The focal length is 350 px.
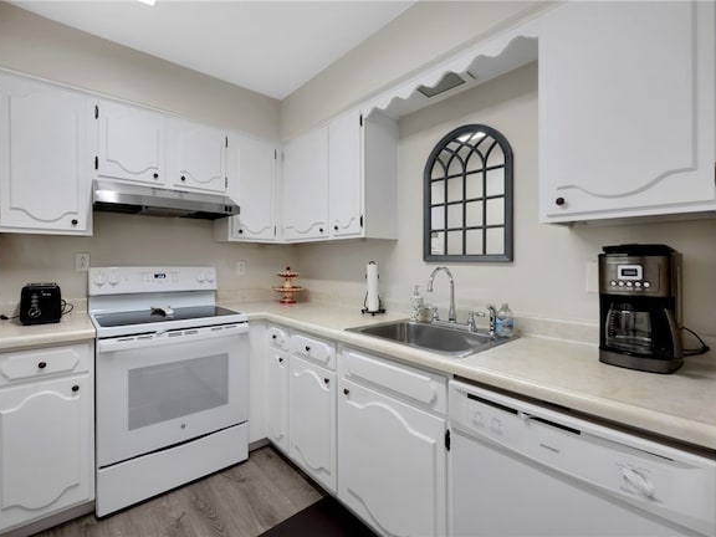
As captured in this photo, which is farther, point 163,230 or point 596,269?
point 163,230

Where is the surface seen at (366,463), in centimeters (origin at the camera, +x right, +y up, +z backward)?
(3, -84, -153)

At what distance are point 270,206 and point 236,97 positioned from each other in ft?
2.73

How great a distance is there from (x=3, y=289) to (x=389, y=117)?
2.41m

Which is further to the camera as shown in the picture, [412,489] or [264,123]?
[264,123]

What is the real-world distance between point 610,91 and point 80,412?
8.12 ft

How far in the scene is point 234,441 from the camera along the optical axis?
6.84 ft

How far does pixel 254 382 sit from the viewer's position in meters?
2.20

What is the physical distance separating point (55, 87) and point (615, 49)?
2559 mm

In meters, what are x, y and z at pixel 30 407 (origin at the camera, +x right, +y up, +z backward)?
(-1.43, -0.60, -1.50)

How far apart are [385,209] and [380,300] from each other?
589 mm

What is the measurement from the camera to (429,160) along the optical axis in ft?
6.73

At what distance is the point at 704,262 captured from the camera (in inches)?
47.3

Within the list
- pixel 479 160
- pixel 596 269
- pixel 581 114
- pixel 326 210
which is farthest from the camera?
pixel 326 210

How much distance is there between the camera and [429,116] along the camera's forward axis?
2064 mm

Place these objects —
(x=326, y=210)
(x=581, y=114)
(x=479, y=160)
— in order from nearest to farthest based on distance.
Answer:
(x=581, y=114) → (x=479, y=160) → (x=326, y=210)

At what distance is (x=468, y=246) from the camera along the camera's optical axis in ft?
6.19

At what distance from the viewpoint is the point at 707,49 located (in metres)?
0.97

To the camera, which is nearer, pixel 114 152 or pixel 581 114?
pixel 581 114

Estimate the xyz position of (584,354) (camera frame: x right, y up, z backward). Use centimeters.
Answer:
(82, -31, -130)

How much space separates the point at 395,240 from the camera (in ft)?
7.40

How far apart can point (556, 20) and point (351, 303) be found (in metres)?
1.88

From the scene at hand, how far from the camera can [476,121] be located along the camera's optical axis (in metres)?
1.83
